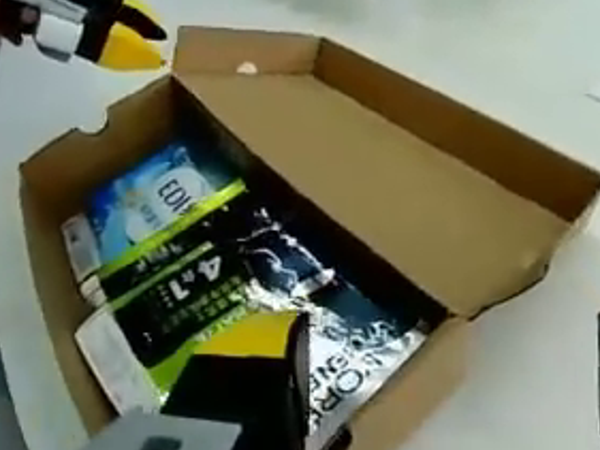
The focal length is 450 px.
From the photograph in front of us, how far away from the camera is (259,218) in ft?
0.87

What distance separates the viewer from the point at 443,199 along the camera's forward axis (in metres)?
0.26

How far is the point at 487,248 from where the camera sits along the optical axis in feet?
0.71

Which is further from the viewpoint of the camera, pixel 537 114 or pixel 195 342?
pixel 537 114

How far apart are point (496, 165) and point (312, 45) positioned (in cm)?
21.9

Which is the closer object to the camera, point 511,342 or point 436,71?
point 511,342

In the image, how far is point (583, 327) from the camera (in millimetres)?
228

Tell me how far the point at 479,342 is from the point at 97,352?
213mm

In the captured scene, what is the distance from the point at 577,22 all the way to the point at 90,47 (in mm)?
551

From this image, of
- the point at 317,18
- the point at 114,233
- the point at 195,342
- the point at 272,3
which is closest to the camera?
the point at 195,342

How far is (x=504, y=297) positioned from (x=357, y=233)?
0.07 metres

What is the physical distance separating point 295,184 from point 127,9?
207 millimetres

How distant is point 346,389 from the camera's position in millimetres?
184

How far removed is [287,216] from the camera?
26.0 cm

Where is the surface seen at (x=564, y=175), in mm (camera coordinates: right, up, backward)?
(171, 28, -256)

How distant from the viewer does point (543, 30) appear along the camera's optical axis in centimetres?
45.2

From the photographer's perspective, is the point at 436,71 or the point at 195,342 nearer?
the point at 195,342

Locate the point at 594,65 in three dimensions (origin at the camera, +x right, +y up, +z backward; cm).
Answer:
(31.4, 16.8, -38.7)

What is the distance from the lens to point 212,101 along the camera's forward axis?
0.31 metres

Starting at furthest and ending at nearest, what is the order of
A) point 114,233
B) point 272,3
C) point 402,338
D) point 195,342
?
point 272,3, point 114,233, point 195,342, point 402,338

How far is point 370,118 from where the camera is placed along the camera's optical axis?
364 millimetres

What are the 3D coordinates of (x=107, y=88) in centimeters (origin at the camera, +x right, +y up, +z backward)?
(-27.1, 16.1, -55.6)

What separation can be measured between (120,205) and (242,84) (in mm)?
141
